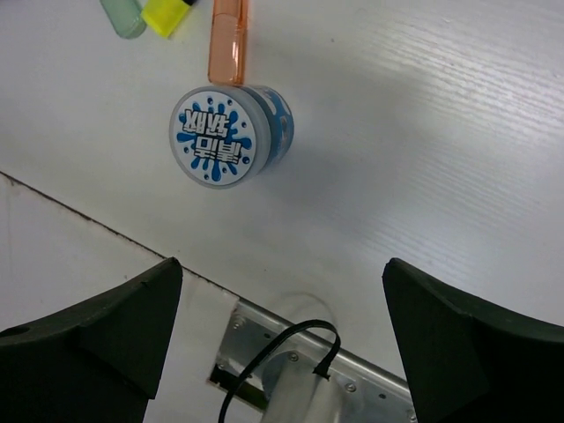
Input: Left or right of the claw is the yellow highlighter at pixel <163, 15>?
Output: For the yellow highlighter at pixel <163, 15>, it's left.
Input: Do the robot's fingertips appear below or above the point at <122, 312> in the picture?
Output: The robot's fingertips appear above the point at <122, 312> in the picture.
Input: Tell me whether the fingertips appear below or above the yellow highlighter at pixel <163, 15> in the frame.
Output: In the frame, the fingertips are below the yellow highlighter at pixel <163, 15>.
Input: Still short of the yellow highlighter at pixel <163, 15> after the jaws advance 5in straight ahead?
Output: yes
